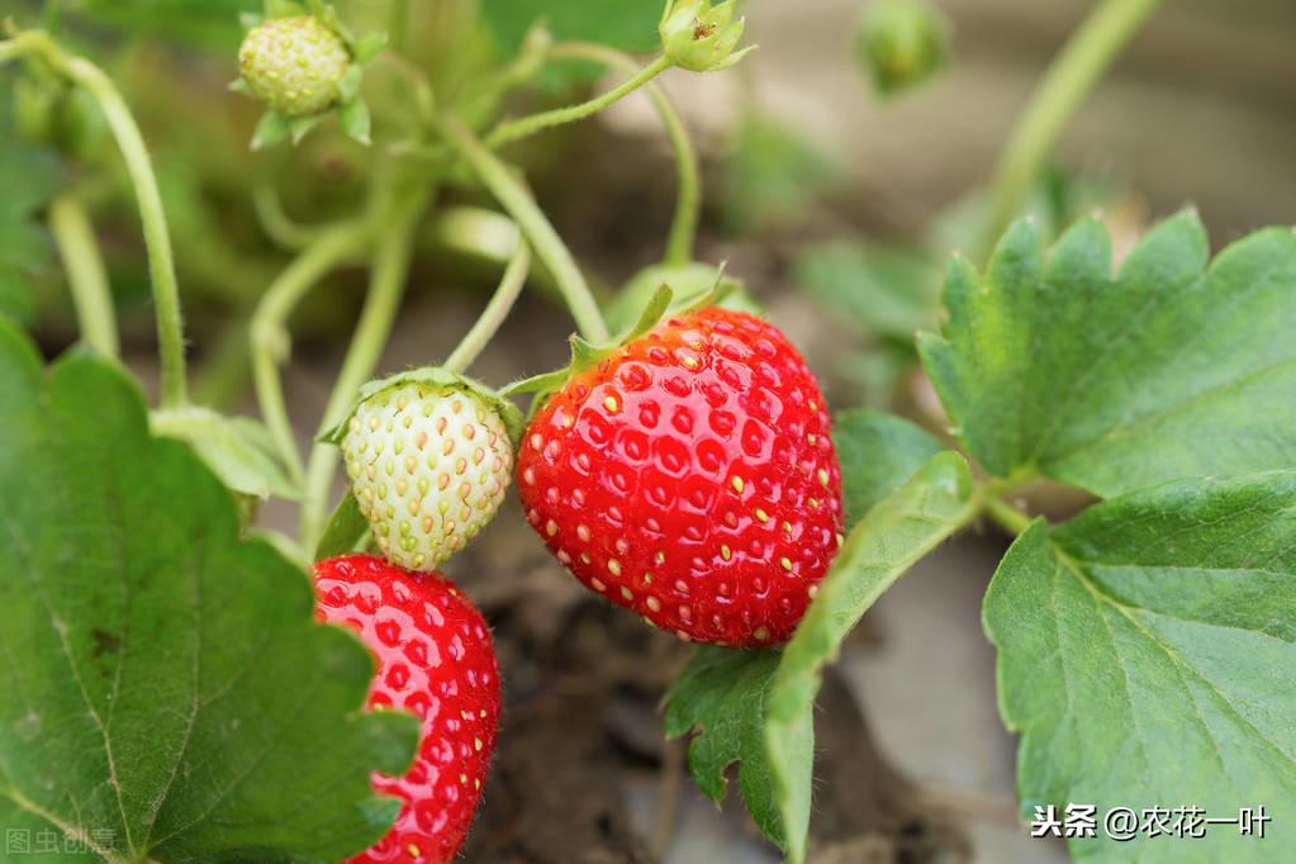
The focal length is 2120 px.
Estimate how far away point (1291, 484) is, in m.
0.221
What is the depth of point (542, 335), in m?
0.328
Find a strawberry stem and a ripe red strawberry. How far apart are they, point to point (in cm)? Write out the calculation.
Strawberry stem: at (361, 351), depth ≈ 27.4 cm
Ripe red strawberry: at (691, 478), depth ≈ 21.2 cm
Difference across the image ≈ 4.4 cm
Depth difference = 27.4 − 21.2 = 6.2 cm
Distance = √(difference across the image² + depth difference²) = √(4.4² + 6.2²) = 7.6 cm
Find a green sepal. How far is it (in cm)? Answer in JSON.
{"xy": [630, 335], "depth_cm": 22.3}
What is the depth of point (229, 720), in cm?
20.2
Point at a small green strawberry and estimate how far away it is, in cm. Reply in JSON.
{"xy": [428, 463], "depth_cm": 21.2}
